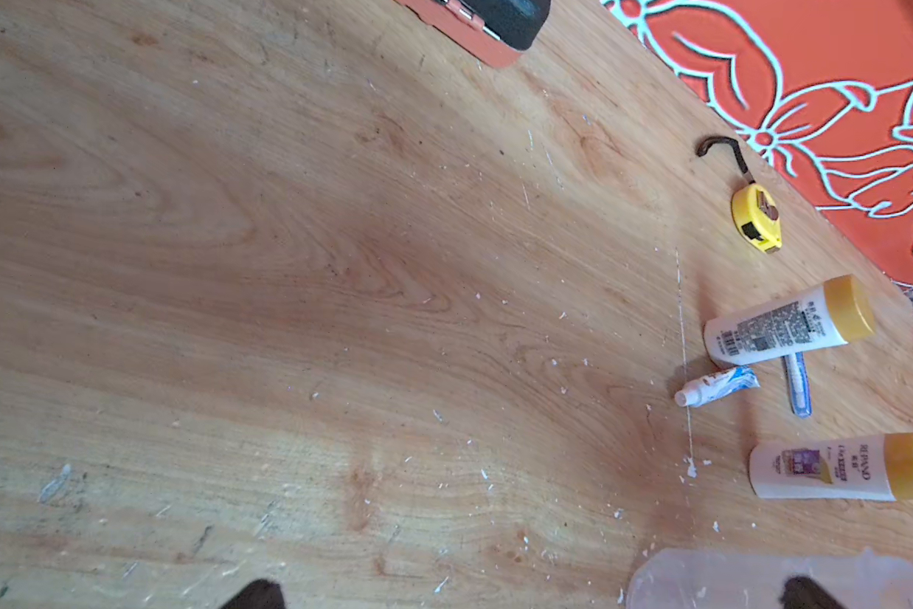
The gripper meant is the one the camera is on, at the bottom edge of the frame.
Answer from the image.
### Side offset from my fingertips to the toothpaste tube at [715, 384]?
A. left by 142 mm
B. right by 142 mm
B. right by 142 mm

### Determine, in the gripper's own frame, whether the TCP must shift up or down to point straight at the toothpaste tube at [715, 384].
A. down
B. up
A. down

